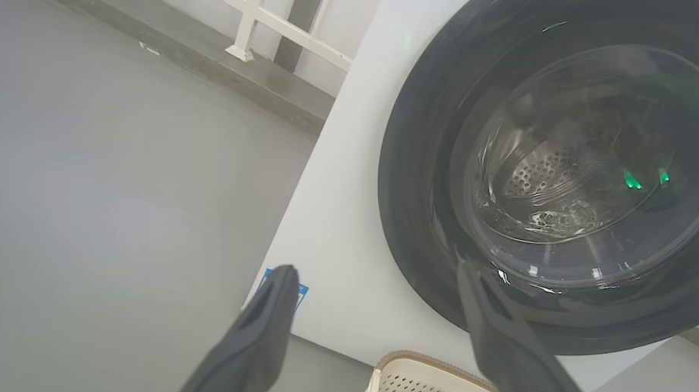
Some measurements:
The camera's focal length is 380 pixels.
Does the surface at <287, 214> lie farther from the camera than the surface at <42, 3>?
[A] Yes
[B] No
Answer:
B
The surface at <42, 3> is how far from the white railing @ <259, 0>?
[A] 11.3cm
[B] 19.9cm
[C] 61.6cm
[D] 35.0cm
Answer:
C
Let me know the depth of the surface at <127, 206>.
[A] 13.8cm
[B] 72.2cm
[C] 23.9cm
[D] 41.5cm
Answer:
B
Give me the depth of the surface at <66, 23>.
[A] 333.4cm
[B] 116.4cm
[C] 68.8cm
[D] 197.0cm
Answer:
B
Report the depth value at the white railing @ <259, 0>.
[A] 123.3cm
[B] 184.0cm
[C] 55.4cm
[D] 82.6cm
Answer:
A
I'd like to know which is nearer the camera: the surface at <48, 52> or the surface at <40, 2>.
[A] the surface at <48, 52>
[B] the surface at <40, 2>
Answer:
A
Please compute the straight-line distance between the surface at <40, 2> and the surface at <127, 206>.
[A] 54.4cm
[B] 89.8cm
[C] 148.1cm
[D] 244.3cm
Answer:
B
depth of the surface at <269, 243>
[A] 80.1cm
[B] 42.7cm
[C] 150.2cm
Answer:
A
